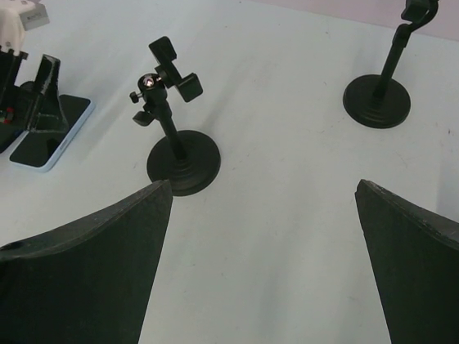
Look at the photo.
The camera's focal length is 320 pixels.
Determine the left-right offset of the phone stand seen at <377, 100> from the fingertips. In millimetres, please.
right by 189 mm

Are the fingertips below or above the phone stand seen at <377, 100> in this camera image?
below

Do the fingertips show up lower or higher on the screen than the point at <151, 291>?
higher

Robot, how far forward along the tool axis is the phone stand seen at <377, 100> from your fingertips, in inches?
about 12.6 in

